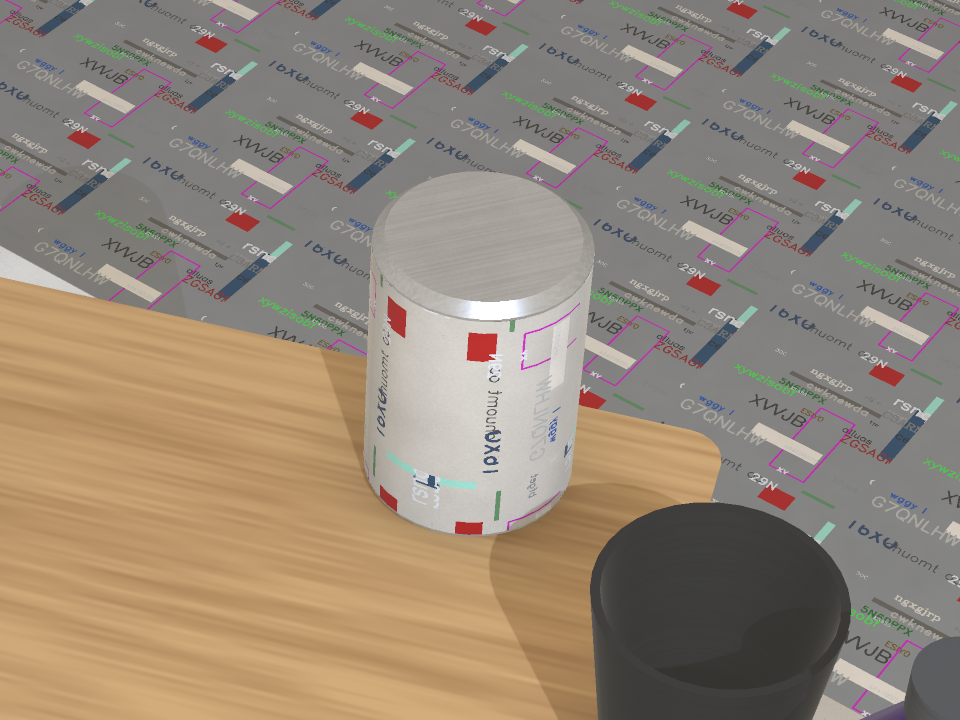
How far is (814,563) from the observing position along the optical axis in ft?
2.884

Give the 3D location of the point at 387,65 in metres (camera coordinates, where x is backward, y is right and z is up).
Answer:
(-2.693, -0.086, 0.274)

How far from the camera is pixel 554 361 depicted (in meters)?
0.957

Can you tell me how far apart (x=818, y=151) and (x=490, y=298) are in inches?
68.38

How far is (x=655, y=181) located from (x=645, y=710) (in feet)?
5.779

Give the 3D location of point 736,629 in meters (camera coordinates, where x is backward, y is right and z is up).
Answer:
(-0.914, 0.081, -0.085)

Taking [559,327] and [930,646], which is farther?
[559,327]

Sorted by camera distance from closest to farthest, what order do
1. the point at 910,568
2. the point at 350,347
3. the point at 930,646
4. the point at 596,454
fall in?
the point at 930,646 < the point at 596,454 < the point at 910,568 < the point at 350,347

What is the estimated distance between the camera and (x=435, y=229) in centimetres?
95.6

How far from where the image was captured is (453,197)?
0.969m

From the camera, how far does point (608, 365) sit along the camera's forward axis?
2412mm

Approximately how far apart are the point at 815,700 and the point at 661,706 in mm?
49

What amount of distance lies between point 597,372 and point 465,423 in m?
1.445

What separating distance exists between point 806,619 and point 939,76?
189.8 cm

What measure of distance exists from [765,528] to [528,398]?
0.110 meters

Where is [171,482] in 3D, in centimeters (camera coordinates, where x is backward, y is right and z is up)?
(-101.8, -10.9, -4.3)

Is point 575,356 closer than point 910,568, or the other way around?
point 575,356

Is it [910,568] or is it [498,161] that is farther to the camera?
[498,161]

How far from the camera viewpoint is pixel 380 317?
3.144ft

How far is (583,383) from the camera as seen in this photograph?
7.857 ft

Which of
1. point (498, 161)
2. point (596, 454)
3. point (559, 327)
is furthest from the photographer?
point (498, 161)

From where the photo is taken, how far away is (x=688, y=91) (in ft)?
8.821

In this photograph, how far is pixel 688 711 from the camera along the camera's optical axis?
33.16 inches
